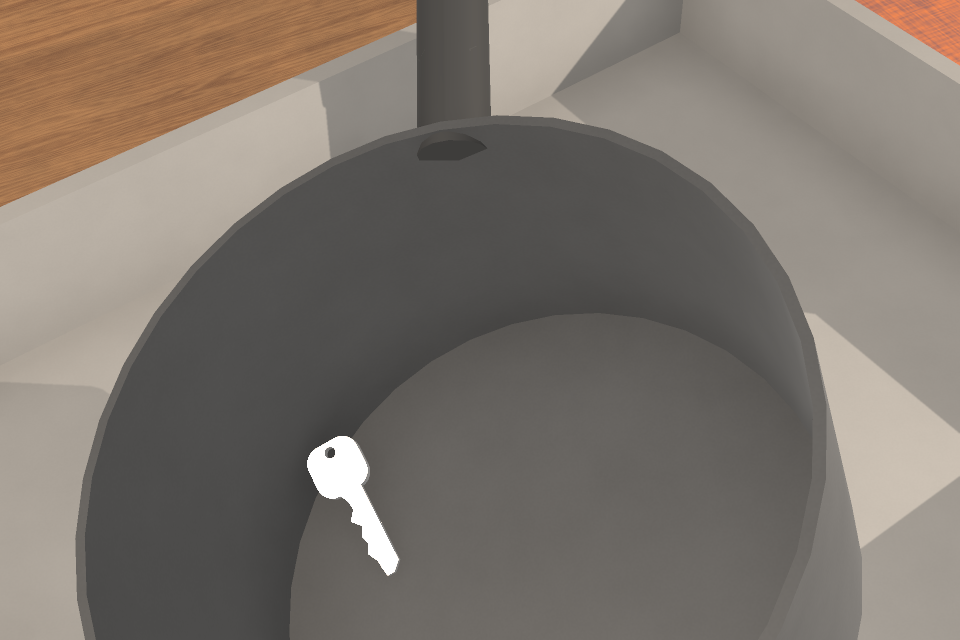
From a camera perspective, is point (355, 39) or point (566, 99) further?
point (355, 39)

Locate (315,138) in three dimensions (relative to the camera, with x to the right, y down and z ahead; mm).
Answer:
(-76, -84, 579)

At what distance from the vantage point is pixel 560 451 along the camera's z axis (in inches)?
16.68

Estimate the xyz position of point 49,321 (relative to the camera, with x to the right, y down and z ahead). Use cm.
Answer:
(-19.0, 0.1, 55.3)

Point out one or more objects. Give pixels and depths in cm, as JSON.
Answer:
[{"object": "key", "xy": [349, 486], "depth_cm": 43.1}]

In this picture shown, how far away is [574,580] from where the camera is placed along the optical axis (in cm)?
40.1

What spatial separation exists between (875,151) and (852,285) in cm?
8.1

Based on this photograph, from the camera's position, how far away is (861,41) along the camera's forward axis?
58.0 cm

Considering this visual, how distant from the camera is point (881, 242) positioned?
581 mm

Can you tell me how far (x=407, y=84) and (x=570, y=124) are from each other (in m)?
0.263

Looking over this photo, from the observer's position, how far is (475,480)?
43.0 centimetres

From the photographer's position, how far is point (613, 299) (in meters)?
0.430

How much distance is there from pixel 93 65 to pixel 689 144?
1.365 meters

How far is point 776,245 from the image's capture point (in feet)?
1.911

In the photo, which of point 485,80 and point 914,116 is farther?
point 914,116

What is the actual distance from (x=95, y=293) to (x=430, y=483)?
209mm

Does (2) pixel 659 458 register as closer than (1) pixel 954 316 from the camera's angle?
Yes

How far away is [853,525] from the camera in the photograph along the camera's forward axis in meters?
0.348
